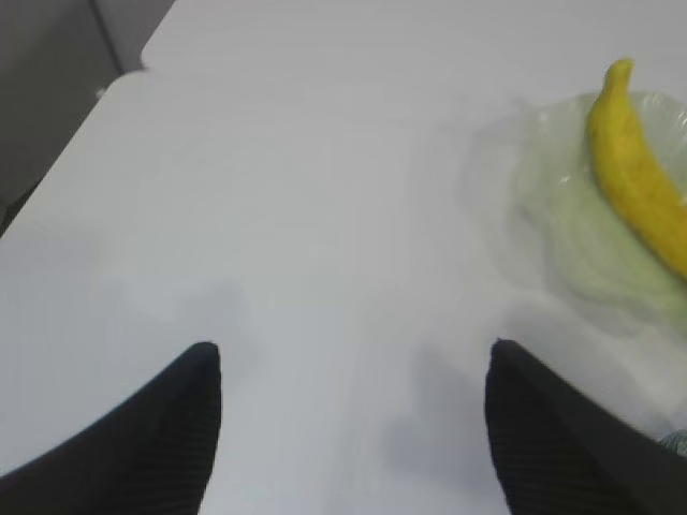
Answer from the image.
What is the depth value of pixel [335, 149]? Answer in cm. The camera is separated from pixel [335, 149] by 43.6 centimeters.
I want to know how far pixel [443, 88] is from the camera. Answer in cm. Pixel [443, 88] sits 48.8 centimeters from the camera.
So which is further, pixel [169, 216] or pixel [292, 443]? Of pixel [169, 216] and pixel [292, 443], the more distant from the viewpoint is pixel [169, 216].
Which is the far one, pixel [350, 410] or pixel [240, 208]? Seen from the camera, of pixel [350, 410] and pixel [240, 208] the further one is pixel [240, 208].
